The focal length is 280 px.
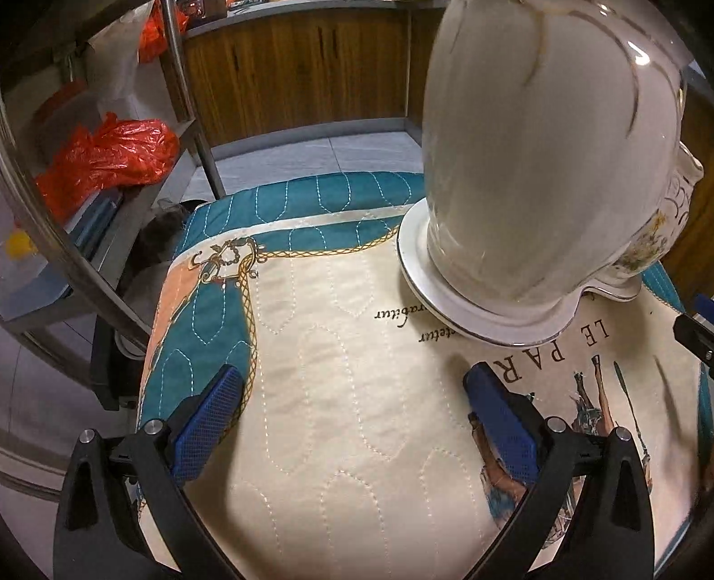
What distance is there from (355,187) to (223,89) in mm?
1352

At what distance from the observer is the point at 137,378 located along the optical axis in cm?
43.5

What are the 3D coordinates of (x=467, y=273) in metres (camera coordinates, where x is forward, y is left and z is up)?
(0.099, -0.042, 0.006)

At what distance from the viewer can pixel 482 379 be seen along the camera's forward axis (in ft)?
0.31

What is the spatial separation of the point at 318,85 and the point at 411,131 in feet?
1.80

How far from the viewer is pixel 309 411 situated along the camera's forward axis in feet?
0.34

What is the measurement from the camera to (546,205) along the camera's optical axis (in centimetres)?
5.3

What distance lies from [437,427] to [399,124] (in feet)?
5.23

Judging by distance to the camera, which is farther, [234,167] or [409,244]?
[234,167]

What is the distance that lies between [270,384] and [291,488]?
1.77 inches

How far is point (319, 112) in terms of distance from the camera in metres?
1.21

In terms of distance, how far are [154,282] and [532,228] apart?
68.2 cm

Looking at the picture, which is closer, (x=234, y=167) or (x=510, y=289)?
(x=510, y=289)

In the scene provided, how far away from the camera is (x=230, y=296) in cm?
13.2

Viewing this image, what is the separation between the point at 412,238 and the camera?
12.9 cm

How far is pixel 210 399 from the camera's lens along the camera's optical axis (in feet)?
0.27

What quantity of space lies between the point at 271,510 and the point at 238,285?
0.11m

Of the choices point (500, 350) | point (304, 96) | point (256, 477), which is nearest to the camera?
point (256, 477)

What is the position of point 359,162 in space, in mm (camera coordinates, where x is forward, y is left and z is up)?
(1178, -13, 583)

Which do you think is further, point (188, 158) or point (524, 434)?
point (188, 158)

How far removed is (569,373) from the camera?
107mm

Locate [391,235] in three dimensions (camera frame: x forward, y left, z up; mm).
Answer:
(155, -19, 31)

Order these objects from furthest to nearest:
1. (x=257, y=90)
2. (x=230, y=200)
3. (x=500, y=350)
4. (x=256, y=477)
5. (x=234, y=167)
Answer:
1. (x=234, y=167)
2. (x=257, y=90)
3. (x=230, y=200)
4. (x=500, y=350)
5. (x=256, y=477)
